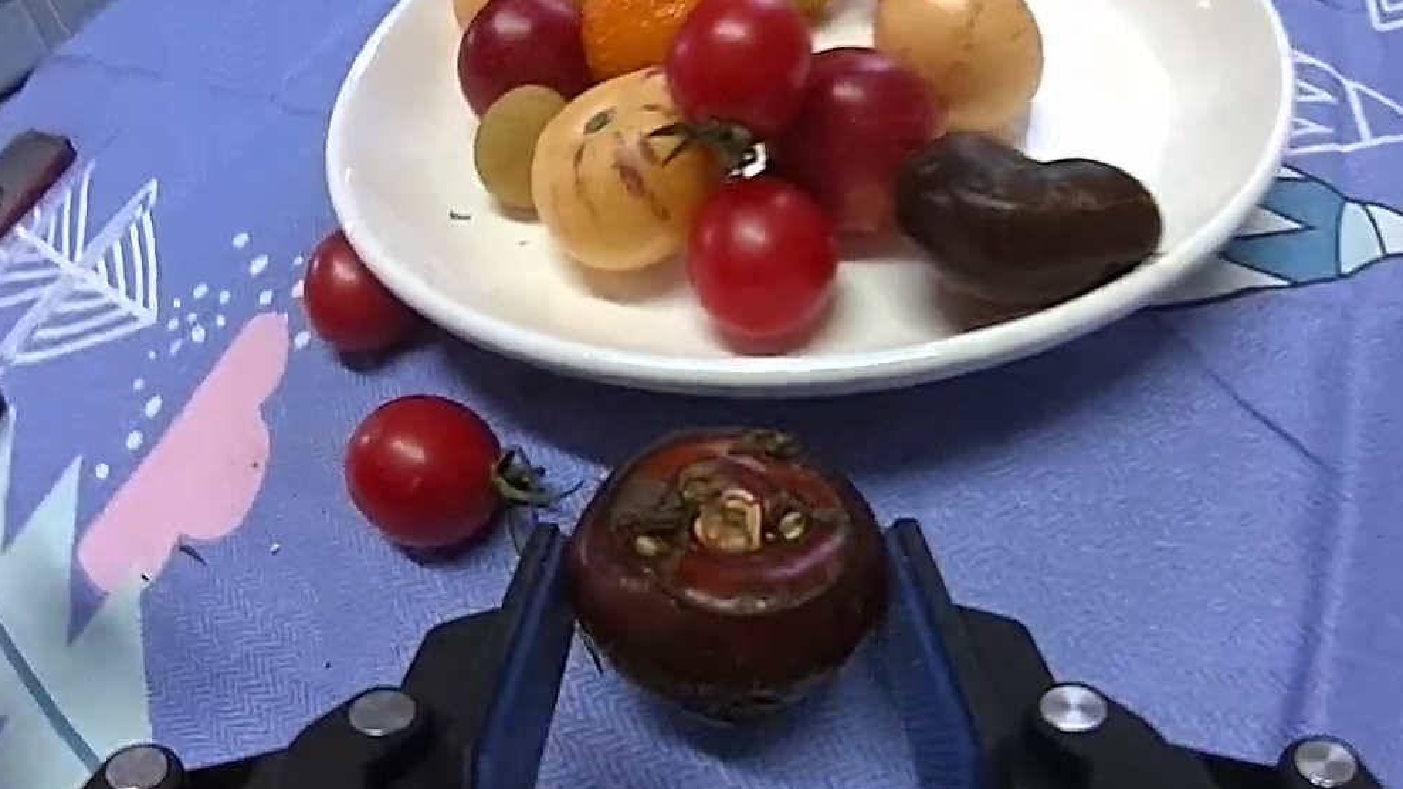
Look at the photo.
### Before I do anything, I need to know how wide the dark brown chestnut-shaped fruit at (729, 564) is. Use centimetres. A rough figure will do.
Around 4 centimetres.

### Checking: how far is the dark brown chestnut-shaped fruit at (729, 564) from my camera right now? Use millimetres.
Around 104 millimetres.

